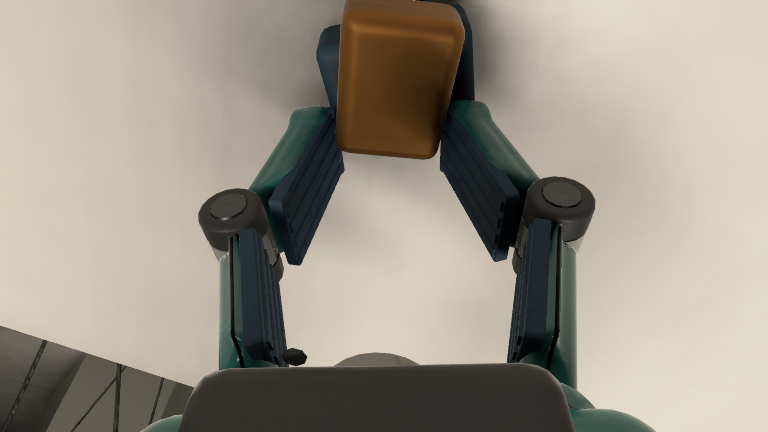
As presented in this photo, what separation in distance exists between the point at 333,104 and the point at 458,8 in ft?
0.15

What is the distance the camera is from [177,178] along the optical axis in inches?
7.05

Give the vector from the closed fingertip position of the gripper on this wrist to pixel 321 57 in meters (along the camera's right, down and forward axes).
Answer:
(-0.020, -0.027, -0.010)

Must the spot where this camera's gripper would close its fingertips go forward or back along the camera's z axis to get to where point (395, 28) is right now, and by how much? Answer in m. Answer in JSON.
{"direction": "back", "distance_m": 0.033}

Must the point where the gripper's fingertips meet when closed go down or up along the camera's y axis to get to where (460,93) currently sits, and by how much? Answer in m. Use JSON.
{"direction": "up", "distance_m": 0.018}

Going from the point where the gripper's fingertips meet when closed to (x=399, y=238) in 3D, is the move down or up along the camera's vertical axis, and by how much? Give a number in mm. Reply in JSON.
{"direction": "down", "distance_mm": 29}

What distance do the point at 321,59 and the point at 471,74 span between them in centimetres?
4.4

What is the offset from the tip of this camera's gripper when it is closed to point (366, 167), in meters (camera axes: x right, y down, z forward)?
(-0.010, -0.001, 0.041)

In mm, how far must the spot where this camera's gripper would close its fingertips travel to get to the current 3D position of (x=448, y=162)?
17

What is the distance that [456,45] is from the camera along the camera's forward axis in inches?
4.12

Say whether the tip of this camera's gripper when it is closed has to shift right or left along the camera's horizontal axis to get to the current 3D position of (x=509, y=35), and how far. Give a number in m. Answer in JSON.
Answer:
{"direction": "right", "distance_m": 0.037}

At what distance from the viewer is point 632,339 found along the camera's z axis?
26.6 centimetres

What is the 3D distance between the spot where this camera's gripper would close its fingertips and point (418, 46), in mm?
38

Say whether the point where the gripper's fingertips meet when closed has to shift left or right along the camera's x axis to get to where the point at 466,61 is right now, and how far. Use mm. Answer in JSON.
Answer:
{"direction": "right", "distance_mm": 21}

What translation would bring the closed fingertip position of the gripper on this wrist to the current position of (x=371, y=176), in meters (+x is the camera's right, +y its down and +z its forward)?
(-0.008, 0.002, 0.044)

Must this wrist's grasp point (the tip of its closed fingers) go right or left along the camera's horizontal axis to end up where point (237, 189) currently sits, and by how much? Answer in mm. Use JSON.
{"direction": "left", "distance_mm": 38}

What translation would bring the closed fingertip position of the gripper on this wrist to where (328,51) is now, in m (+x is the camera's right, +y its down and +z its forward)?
(-0.018, -0.028, -0.011)

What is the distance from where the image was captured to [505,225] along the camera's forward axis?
10.8cm

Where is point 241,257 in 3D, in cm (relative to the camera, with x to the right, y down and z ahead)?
(-3.0, 0.9, 9.3)
